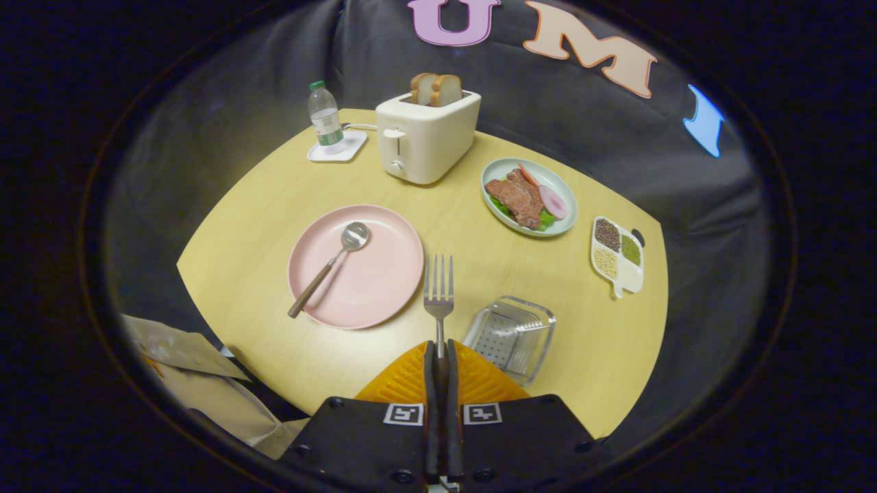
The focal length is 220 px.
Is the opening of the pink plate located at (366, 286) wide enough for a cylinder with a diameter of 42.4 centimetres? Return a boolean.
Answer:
False
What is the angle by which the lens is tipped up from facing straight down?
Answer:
25°
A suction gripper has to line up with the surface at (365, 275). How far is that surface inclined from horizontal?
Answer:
0°
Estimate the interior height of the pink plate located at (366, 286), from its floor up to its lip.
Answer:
2.5 centimetres
